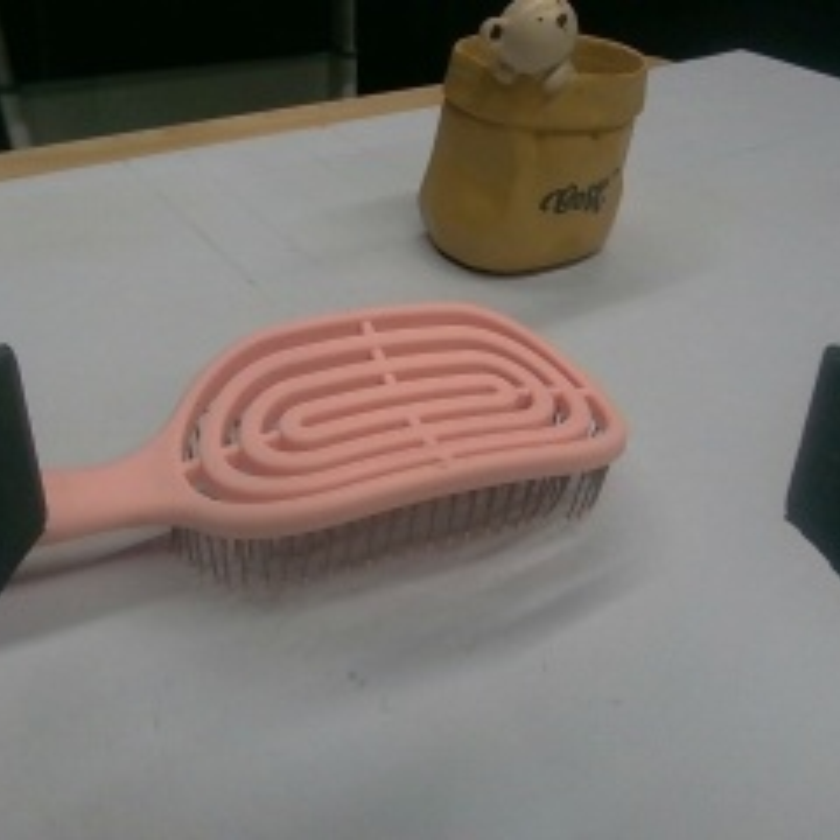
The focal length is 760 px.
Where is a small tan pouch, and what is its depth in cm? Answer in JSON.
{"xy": [523, 176], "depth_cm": 28.5}
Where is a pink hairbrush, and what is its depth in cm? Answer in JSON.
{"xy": [386, 428], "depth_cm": 18.5}
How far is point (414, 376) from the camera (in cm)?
20.2
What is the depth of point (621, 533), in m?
0.20
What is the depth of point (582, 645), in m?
0.17
